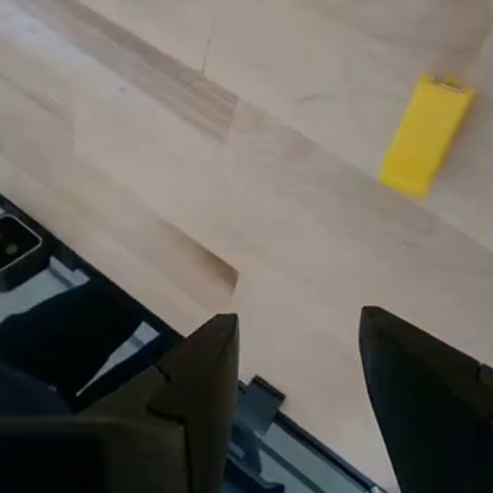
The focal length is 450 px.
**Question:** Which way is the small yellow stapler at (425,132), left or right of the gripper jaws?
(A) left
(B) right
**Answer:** (B) right

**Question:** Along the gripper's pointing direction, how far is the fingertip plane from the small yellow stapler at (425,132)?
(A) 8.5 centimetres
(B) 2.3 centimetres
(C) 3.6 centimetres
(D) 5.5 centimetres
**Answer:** (D) 5.5 centimetres

